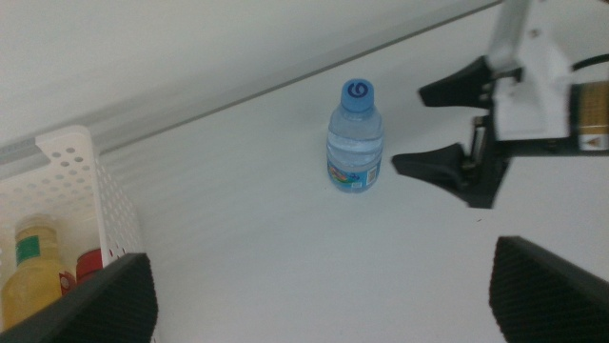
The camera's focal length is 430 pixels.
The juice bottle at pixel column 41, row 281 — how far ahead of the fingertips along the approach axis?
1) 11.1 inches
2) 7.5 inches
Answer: 1
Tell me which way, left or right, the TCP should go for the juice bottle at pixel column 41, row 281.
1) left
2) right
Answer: 1
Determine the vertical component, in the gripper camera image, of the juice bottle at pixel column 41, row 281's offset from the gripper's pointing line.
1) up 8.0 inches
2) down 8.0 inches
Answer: 2
